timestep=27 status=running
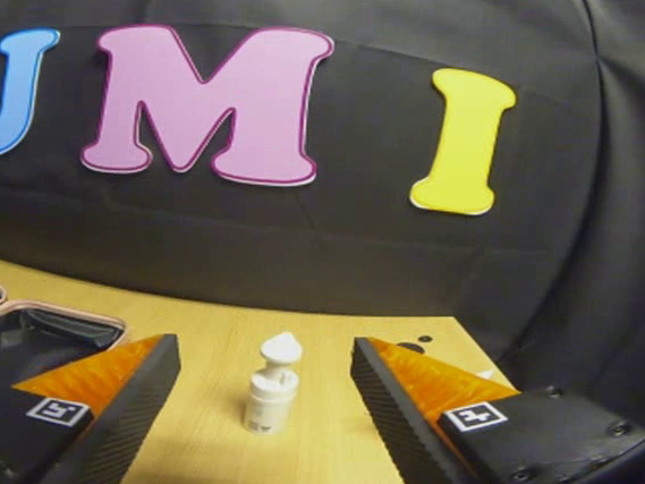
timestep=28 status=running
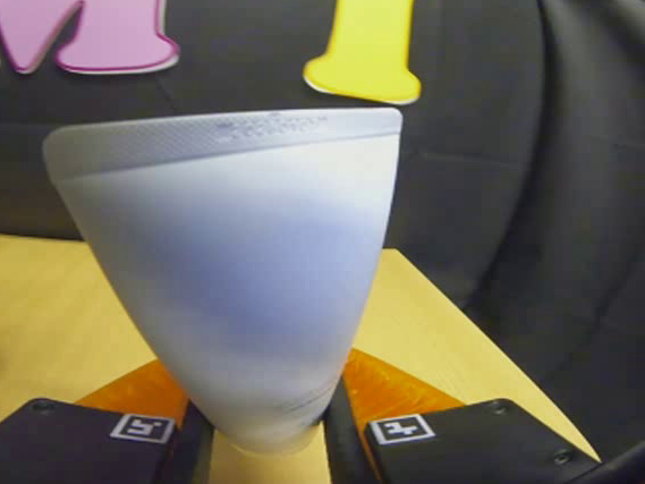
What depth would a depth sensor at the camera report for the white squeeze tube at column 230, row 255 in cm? Close to 5.1 cm.
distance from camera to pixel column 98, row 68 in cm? The camera is 31.7 cm from pixel column 98, row 68.
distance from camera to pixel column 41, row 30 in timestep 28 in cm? Somewhere near 26.2 cm.
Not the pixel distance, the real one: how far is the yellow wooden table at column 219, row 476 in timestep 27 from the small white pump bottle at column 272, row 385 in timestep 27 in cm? About 12.9 cm apart.
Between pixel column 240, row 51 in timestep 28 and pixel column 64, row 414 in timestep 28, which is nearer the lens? pixel column 64, row 414 in timestep 28
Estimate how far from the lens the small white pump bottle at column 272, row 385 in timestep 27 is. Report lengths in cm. Looks like 31.3 cm.
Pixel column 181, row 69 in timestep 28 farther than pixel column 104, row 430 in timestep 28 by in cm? Roughly 28.9 cm farther from the camera.
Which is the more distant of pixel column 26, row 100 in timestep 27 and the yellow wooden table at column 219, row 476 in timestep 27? Pixel column 26, row 100 in timestep 27 is farther.
